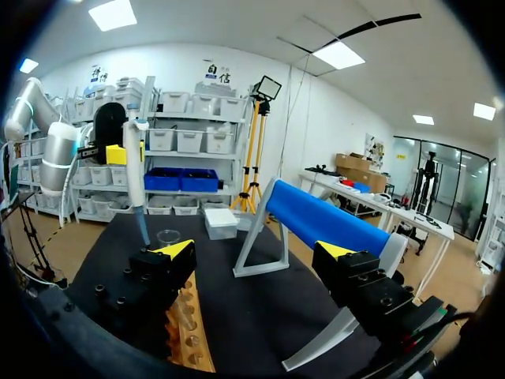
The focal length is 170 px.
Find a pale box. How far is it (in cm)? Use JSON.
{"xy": [222, 222], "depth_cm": 56.8}
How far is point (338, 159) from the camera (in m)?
2.953
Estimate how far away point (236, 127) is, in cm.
216.0
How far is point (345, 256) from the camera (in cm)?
6.7
